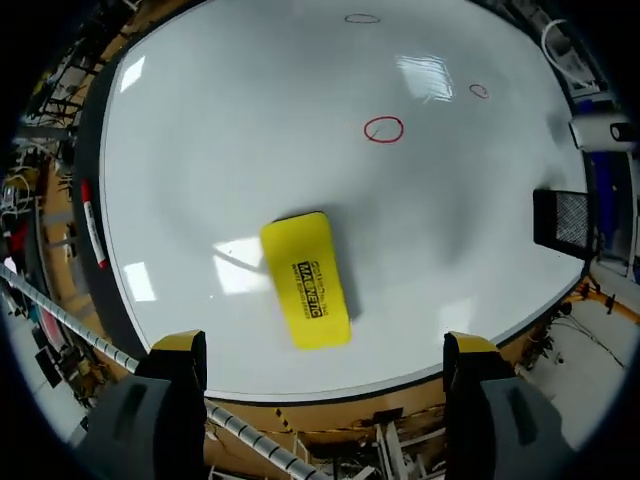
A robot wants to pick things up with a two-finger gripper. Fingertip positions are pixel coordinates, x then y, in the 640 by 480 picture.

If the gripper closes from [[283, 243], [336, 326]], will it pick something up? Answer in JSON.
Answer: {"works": false, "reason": "too_narrow"}

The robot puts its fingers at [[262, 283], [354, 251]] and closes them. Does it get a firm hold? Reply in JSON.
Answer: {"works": true}

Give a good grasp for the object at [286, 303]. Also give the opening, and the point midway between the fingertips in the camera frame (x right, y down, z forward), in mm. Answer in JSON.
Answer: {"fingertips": [[269, 289], [352, 272]], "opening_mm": 71, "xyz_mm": [-13, 30, 171]}

